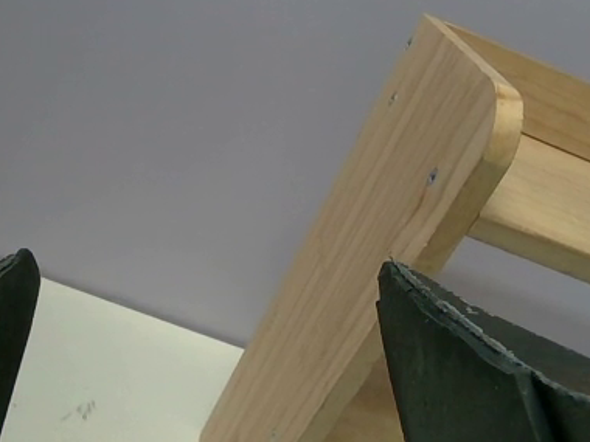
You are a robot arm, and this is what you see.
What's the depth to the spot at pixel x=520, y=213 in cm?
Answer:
32.1 cm
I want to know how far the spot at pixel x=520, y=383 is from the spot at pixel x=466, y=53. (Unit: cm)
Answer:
29.7 cm
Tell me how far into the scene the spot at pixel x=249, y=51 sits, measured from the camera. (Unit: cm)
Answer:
62.0 cm
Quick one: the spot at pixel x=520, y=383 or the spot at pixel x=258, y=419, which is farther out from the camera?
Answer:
The spot at pixel x=258, y=419
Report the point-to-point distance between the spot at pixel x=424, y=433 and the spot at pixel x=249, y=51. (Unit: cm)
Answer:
55.0 cm
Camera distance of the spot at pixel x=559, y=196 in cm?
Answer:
37.5 cm
